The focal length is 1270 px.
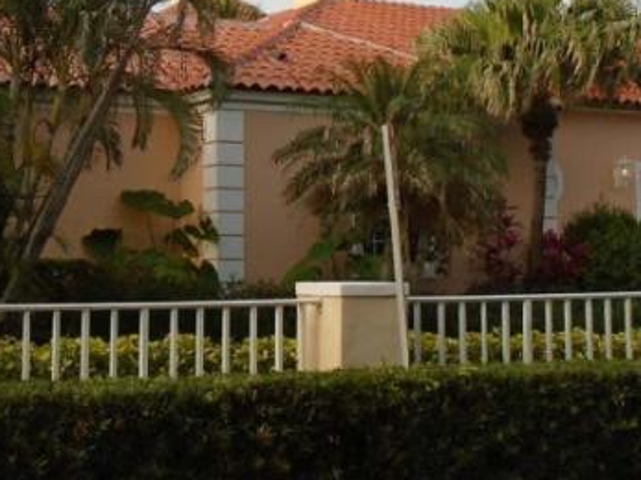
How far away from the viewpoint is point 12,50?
37.3 feet

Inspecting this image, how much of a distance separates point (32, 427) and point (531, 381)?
9.26 feet

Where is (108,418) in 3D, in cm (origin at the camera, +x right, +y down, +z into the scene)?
(-100, 84, 598)

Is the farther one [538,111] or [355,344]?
[538,111]

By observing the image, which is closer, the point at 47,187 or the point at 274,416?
the point at 274,416

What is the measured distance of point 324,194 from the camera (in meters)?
15.1

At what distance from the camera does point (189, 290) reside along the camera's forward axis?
14.1 meters

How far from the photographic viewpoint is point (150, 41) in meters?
11.8

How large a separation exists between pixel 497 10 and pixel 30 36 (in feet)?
23.7

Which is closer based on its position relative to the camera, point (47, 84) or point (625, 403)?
point (625, 403)

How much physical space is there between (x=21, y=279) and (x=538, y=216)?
7.98 metres

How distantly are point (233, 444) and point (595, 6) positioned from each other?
1136 centimetres

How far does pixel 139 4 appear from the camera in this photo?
37.2 feet

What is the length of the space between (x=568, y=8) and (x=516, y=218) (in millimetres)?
3354

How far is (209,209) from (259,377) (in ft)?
32.1

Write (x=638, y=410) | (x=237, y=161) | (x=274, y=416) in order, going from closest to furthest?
1. (x=274, y=416)
2. (x=638, y=410)
3. (x=237, y=161)

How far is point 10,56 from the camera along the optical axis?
11433mm

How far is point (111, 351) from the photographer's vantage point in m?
6.95

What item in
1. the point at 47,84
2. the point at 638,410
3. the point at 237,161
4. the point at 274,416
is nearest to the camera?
the point at 274,416

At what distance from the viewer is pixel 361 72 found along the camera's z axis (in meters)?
14.9

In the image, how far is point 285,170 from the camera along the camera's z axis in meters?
16.3

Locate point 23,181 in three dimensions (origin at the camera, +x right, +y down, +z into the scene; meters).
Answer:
(-2.80, -0.55, 11.75)

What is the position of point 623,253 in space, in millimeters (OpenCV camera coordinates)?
(3940, 164, 16865)
